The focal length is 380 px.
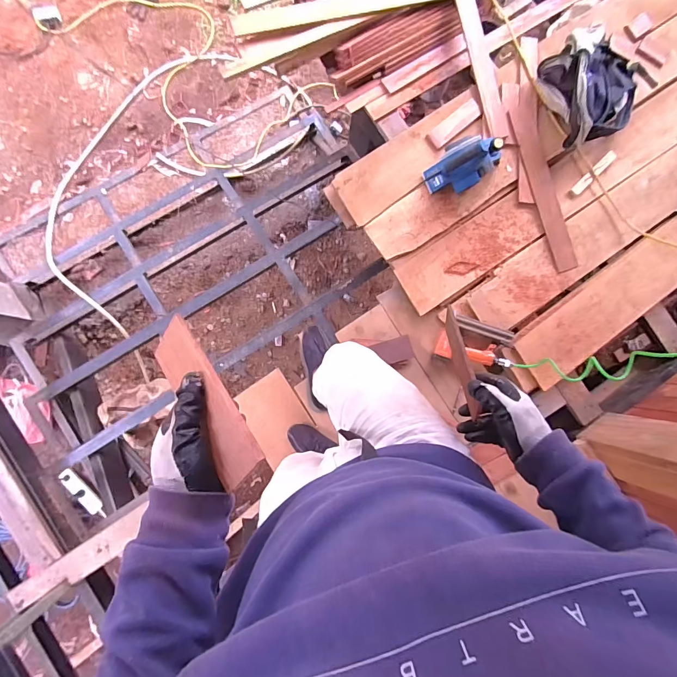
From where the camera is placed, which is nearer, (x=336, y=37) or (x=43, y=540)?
(x=43, y=540)

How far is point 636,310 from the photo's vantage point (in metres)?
1.308

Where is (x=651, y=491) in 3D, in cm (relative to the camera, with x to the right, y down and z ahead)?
(83.0, 40.5, 101.5)

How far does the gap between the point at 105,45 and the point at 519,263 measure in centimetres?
230.5

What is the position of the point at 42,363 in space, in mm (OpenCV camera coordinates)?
(-1390, 119, 1799)

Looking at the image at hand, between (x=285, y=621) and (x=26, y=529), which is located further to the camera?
(x=26, y=529)

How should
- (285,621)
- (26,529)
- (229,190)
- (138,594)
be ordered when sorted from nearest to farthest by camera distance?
(285,621) → (138,594) → (26,529) → (229,190)

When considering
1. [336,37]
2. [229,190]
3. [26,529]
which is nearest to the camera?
[26,529]

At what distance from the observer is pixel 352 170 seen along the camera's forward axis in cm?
128.1

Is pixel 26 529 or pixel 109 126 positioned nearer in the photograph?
pixel 26 529

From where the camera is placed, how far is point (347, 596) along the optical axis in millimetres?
214

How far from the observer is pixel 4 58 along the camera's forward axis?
1909 mm

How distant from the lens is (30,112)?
75.51 inches

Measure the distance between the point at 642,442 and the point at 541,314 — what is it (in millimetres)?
481

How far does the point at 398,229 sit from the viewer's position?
4.228 feet

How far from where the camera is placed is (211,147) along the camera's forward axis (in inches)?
76.32

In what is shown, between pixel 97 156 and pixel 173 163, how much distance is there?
393 mm

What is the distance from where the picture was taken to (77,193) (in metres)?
1.873

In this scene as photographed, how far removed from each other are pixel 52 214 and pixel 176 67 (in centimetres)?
99.3

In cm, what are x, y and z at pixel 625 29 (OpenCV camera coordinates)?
(104.3, -112.4, 139.2)

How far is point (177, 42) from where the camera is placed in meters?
2.023

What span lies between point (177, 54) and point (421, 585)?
2602mm

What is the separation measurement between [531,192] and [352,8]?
0.874 meters
